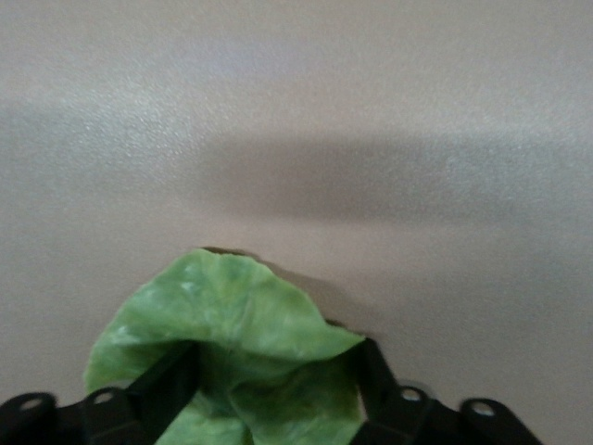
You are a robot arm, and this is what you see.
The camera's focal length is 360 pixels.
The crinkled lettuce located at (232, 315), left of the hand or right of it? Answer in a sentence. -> To line up with the crinkled lettuce located at (232, 315), the gripper must shift left.
